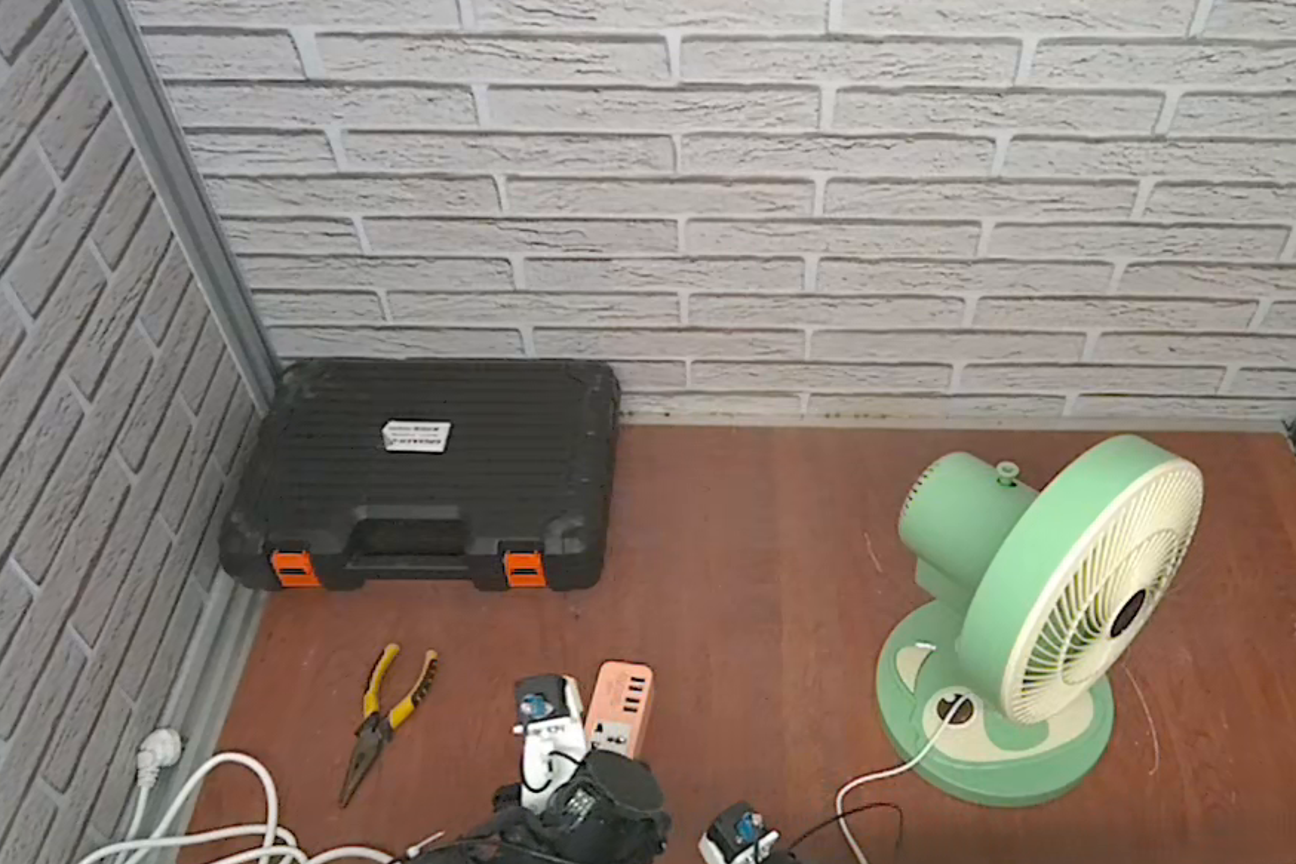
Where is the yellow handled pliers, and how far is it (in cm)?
(375, 725), 97.7 cm
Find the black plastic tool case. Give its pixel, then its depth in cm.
(491, 469), 110.3 cm
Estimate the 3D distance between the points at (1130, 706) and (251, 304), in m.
0.971
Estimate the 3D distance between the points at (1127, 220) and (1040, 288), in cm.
10.6
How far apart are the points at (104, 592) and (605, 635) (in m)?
0.438
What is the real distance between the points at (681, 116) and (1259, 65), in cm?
51.2
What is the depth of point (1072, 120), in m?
0.981
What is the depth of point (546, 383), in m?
1.171
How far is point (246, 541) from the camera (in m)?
1.023
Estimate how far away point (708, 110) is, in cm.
97.7
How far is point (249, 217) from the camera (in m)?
1.059
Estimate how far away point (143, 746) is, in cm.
98.8
